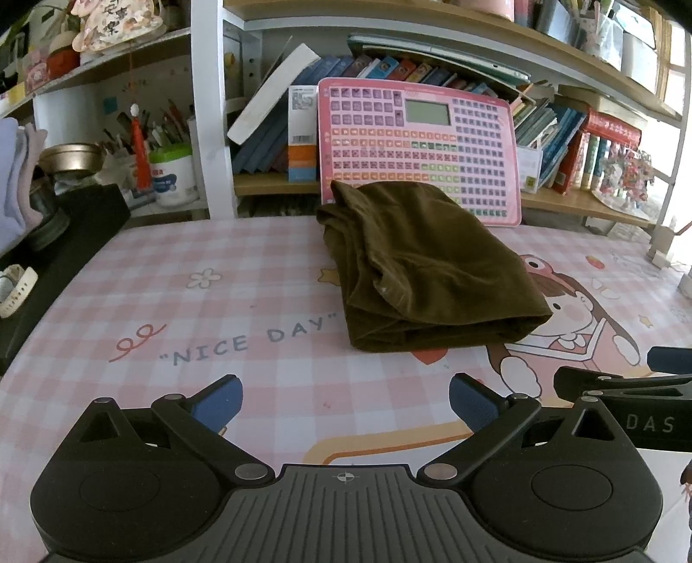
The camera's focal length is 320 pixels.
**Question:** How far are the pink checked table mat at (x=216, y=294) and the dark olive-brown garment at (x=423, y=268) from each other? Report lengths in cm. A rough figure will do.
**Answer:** About 19 cm.

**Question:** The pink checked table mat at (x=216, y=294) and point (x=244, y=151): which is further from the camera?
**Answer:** Point (x=244, y=151), I'd say.

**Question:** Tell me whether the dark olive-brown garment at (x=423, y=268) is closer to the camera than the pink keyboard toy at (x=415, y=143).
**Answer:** yes

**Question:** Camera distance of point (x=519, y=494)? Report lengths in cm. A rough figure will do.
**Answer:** Approximately 5 cm.

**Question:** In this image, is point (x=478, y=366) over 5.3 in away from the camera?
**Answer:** yes

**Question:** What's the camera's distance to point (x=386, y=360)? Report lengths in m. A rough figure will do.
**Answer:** Depth: 0.24 m.

